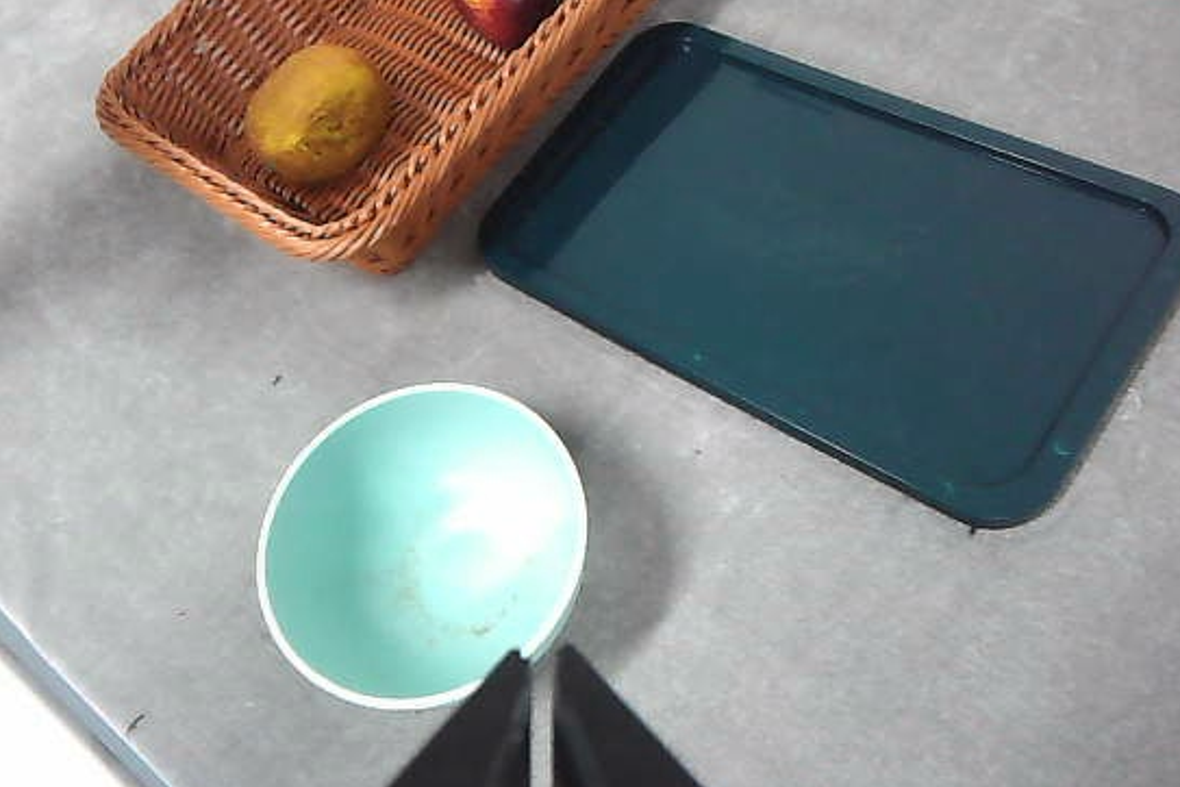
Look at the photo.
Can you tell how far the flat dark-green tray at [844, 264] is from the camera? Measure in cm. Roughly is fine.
~41 cm

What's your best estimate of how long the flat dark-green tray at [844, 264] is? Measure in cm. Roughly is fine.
~27 cm

